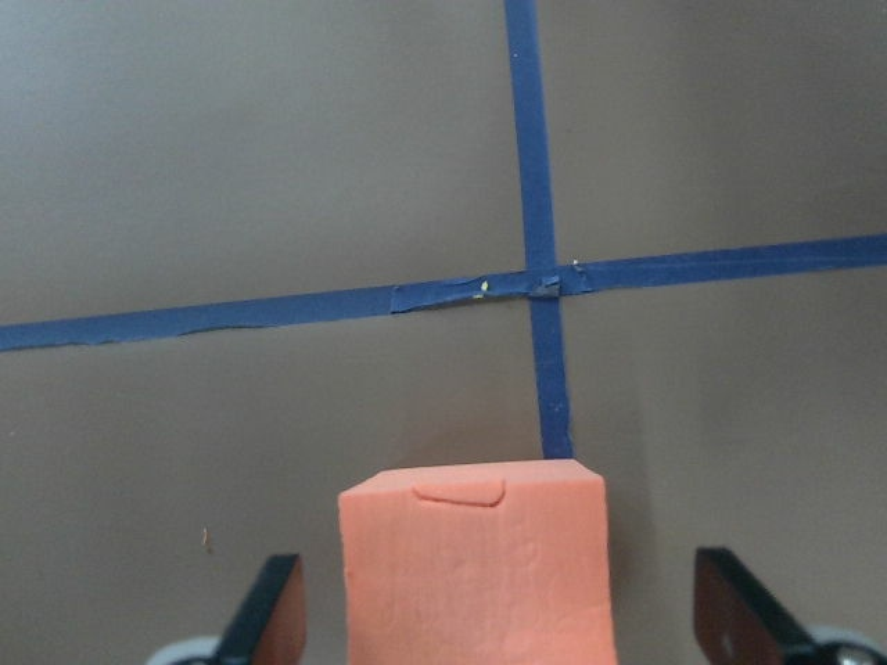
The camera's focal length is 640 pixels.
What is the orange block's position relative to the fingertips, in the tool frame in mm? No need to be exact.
5 to the left; 9 up; 16 back
